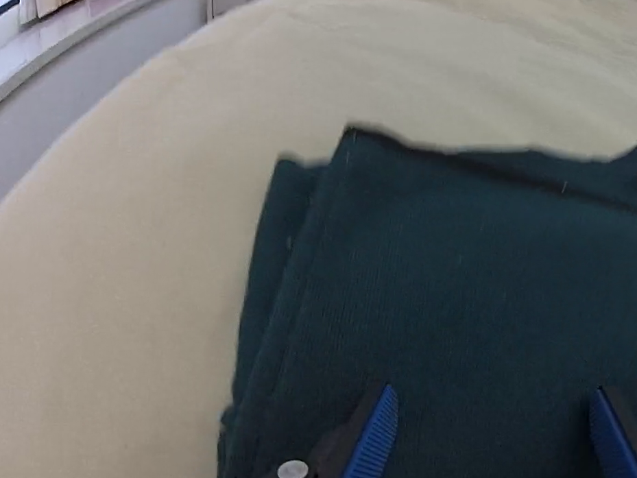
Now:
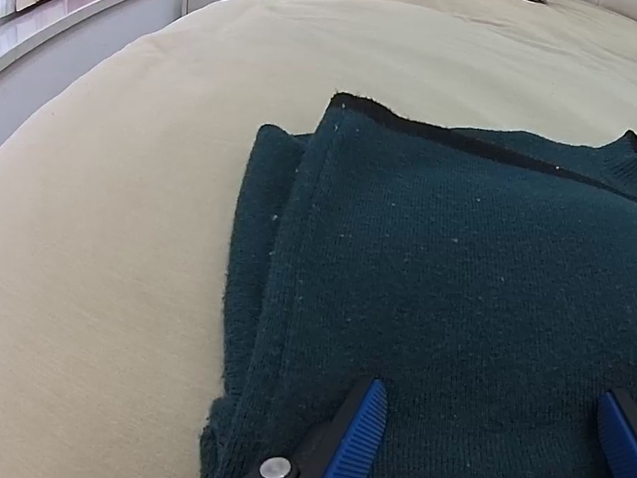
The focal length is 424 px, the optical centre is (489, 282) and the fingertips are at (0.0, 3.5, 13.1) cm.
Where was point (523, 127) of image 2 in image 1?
[536, 139]
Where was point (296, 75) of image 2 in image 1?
[315, 91]
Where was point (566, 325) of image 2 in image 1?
[564, 338]
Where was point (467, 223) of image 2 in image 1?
[472, 243]
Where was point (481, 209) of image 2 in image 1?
[486, 230]
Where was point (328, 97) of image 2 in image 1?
[340, 128]
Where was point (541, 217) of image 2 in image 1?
[545, 237]
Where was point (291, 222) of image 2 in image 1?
[303, 245]
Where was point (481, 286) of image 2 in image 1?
[484, 301]
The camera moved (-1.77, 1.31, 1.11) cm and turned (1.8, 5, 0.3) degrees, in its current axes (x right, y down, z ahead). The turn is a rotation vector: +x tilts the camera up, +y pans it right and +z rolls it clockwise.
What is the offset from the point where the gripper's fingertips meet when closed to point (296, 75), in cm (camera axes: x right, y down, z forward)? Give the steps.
In image 1: (315, 91)
Lens distortion: too large to triangulate
Depth by eye ≈ 24.9 cm
Right of the camera ≈ -13.5 cm
Down from the camera ≈ -14.6 cm
Offset = (right, down, depth) − fingertips = (-13.5, -14.6, 24.9) − (0.0, 3.5, 13.1) = (-13.5, -18.1, 11.8) cm
Between the fingers? no
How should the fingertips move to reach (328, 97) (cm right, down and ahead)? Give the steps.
In image 1: (340, 128)
Lens distortion: too large to triangulate
Depth by eye ≈ 23.4 cm
Right of the camera ≈ -10.1 cm
Down from the camera ≈ -11.7 cm
Offset = (right, down, depth) − fingertips = (-10.1, -11.7, 23.4) − (0.0, 3.5, 13.1) = (-10.1, -15.2, 10.3) cm
Between the fingers? no
